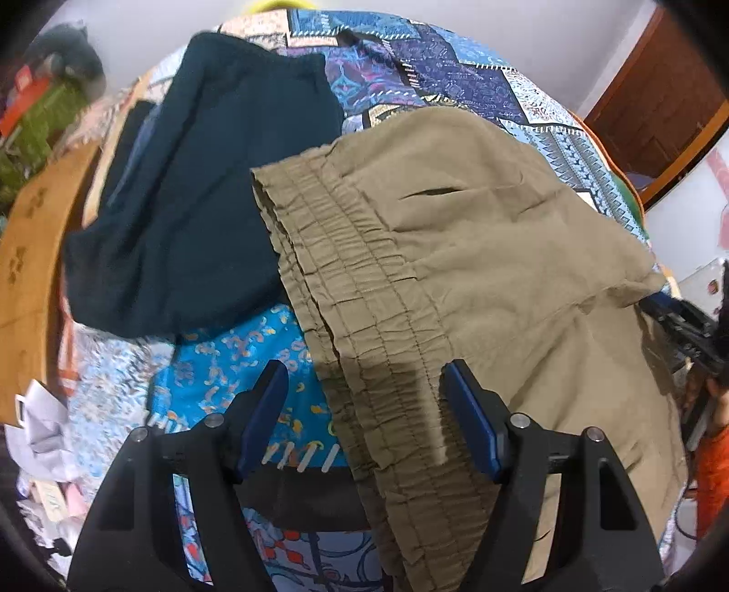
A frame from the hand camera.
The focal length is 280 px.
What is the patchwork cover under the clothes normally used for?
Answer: It is normally used to cover a bed or similar surface.
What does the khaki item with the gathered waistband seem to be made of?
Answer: Woven fabric
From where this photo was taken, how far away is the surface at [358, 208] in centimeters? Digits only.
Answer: 15.1
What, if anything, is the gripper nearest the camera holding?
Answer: It doesn't appear to be holding anything; its jaws are open over the cloth.
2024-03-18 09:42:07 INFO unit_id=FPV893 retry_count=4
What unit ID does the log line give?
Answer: The log line gives the unit ID as FPV893.
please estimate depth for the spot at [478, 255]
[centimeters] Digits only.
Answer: 13.7
